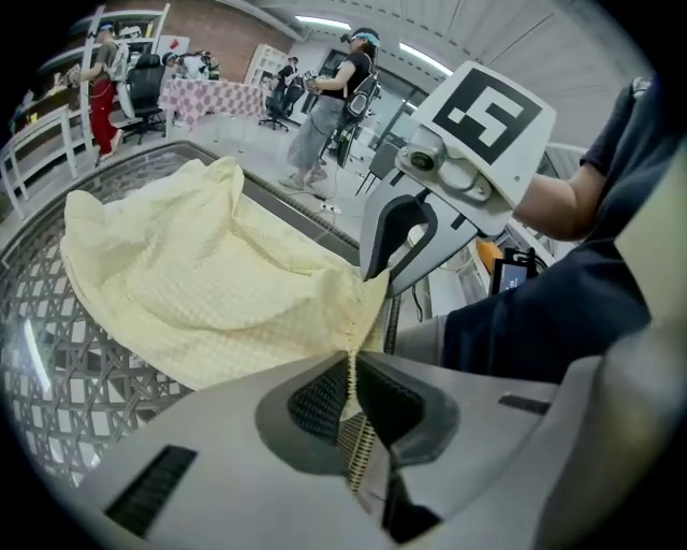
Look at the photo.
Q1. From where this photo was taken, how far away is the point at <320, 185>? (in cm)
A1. 182.6 centimeters

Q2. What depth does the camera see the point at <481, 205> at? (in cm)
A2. 9.4 centimeters

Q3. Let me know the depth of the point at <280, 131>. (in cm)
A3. 262.5 centimeters

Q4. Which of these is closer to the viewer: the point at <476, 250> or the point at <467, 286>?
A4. the point at <476, 250>

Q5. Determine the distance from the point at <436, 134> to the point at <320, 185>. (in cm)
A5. 204.5 centimeters

